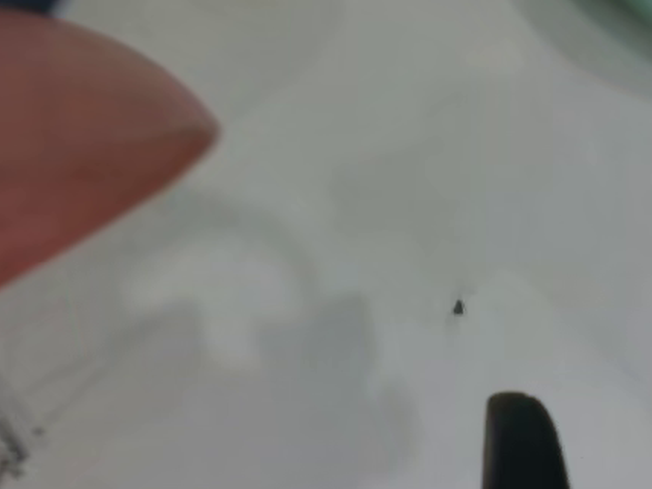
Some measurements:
**distance from camera to point 419,9? Answer in inches. No need to be exact. Just the number.**
12

**Compute the depth of point 226,147 in camera coordinates. Answer in inches. No need to be exact. Just the number.**
11

**Please compute the straight-line distance between point 392,456 and point 430,233. Answer in inches. No need to be exact. Just the number.**
3

